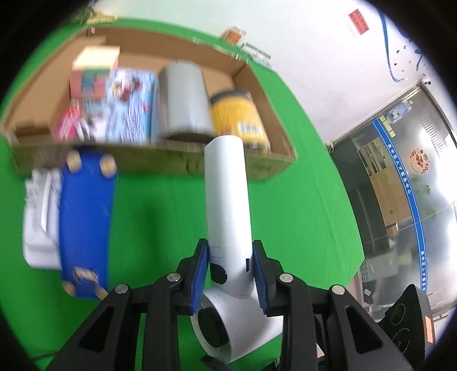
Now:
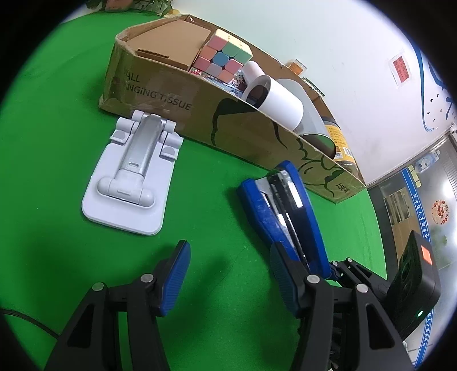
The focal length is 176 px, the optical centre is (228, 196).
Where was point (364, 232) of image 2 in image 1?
[318, 199]
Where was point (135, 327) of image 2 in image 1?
on the gripper
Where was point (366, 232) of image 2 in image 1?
[323, 198]
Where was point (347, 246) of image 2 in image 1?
[286, 223]
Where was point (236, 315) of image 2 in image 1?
hidden
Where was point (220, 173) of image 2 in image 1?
hidden
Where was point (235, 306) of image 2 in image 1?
hidden
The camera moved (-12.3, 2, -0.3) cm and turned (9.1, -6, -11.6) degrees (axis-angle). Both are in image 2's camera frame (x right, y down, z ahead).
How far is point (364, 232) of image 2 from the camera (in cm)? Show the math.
In image 1: (318, 199)
Lens distortion: too large to triangulate
Depth ≈ 38.5 cm
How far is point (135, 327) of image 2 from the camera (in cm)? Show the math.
In image 1: it moves with the camera, so can't triangulate
Depth ≈ 4.3 cm
